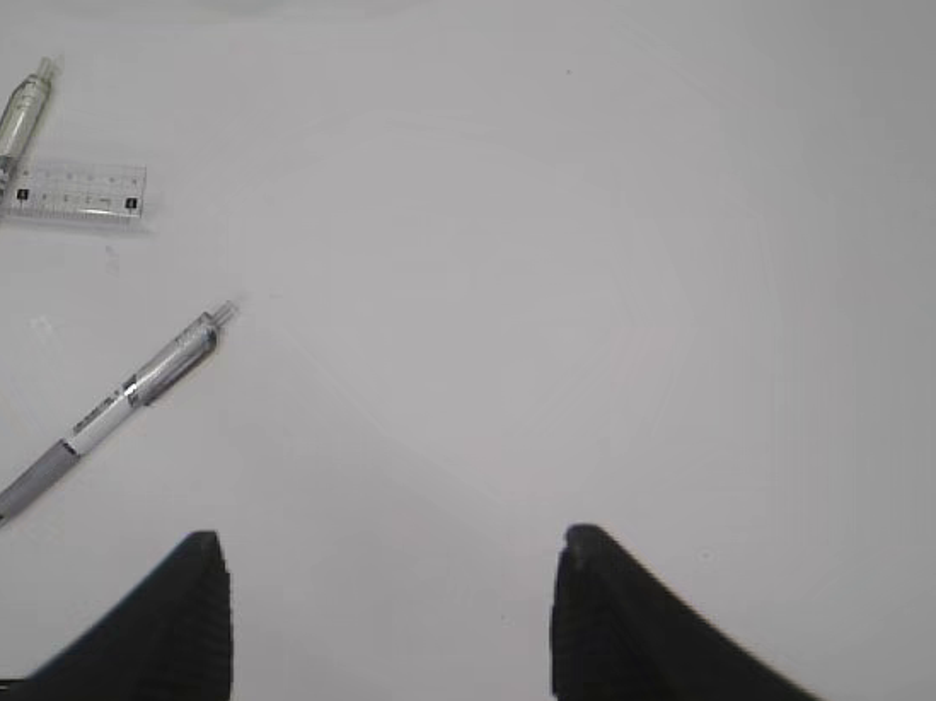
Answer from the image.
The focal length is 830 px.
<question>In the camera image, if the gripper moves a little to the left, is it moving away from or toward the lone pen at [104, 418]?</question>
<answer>toward</answer>
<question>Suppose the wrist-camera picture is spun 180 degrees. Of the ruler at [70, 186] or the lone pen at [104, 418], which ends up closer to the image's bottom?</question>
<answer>the ruler</answer>
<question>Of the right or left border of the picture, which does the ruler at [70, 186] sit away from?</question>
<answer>right</answer>
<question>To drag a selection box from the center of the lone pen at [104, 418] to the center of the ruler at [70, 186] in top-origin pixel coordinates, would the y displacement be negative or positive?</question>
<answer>negative</answer>
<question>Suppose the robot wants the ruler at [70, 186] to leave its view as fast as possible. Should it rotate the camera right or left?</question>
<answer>right</answer>
